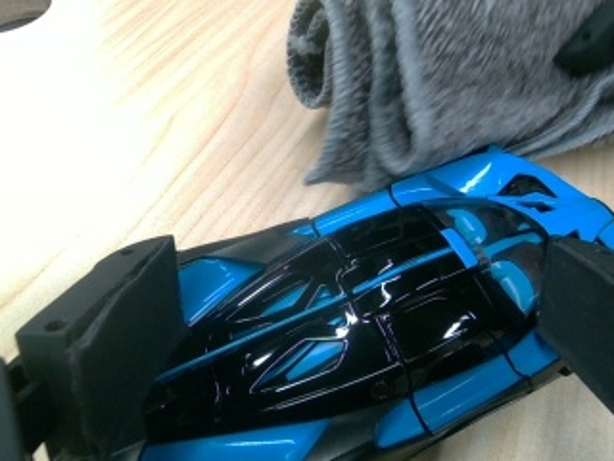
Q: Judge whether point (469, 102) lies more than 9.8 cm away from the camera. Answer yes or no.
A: yes
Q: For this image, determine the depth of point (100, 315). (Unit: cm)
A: 6.4
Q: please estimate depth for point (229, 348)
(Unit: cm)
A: 8.2
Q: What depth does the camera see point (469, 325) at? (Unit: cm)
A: 9.6
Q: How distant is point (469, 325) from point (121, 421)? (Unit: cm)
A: 7.4
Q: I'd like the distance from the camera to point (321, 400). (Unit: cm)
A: 8.9
